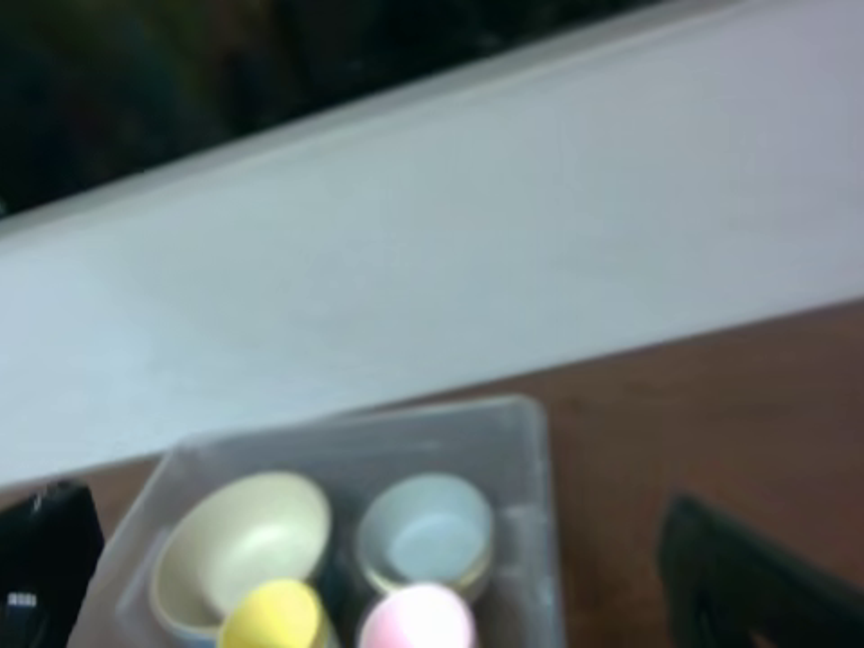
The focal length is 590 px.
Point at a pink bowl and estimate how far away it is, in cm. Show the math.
Position in the image: (420, 620)
Edge pixels: (369, 615), (472, 615)
Size in pixels = 472 - 369 = 103 px
Physical size: about 7.0 cm
Depth = focal length * physical size / size in pixels = 590 * 7.0 / 103 = 40.1 cm
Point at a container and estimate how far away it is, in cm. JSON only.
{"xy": [476, 440], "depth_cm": 54.1}
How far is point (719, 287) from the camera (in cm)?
66.3
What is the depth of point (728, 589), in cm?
7.6
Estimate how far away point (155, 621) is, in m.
0.513
